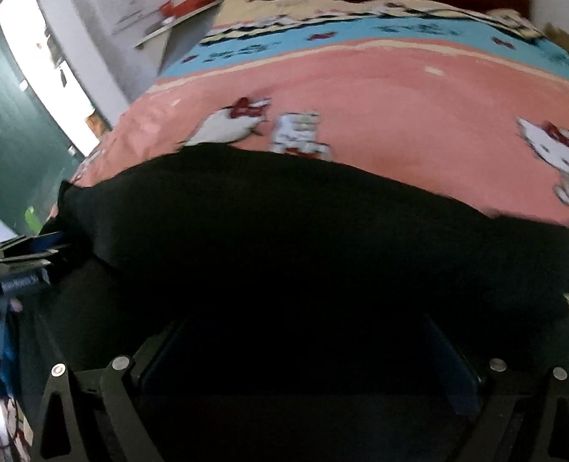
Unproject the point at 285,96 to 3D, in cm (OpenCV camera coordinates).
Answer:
(-0.3, -22.6, 39.7)

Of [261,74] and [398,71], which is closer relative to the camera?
[398,71]

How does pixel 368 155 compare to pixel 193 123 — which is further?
pixel 193 123

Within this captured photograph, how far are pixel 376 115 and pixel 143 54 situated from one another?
47.70 inches

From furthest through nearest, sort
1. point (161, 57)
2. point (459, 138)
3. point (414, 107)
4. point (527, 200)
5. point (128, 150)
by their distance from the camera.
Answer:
point (161, 57) > point (128, 150) > point (414, 107) > point (459, 138) > point (527, 200)

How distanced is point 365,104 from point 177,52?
1154mm

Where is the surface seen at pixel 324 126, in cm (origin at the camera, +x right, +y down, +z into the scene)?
(5.2, -14.3, 33.0)

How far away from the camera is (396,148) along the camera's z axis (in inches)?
10.89

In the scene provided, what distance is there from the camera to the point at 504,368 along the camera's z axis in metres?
0.054

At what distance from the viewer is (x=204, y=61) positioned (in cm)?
69.0

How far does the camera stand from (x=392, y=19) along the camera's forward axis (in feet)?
1.794

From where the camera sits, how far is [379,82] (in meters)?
0.361

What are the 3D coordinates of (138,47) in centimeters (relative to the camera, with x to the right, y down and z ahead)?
(-71.7, -85.5, 84.7)

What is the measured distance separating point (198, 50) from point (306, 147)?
85.3cm

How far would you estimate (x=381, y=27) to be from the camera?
52.2 centimetres

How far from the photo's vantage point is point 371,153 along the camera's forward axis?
28.3 centimetres

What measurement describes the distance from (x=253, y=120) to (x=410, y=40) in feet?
1.499

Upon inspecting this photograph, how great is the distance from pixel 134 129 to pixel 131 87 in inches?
27.25

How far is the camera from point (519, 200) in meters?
0.193

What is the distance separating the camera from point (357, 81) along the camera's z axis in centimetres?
37.6

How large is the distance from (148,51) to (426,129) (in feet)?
4.149

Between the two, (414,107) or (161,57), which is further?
(161,57)

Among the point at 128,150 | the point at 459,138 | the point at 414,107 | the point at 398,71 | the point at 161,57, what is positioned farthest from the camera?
the point at 161,57
